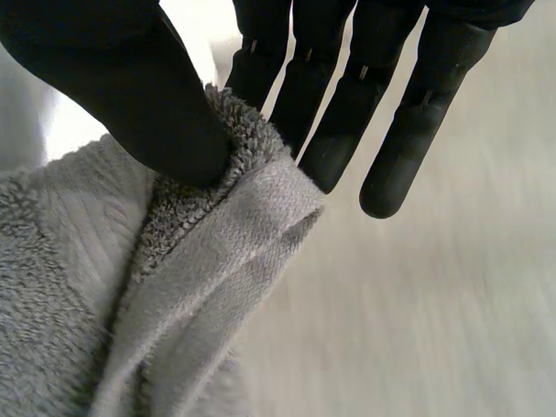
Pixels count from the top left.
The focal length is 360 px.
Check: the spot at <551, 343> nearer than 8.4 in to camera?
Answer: no
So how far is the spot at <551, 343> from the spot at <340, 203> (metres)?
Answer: 0.356 m
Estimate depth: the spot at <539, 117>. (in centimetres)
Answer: 60.6 cm
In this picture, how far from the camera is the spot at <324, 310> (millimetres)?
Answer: 579 mm
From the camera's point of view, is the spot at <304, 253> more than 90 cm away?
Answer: no
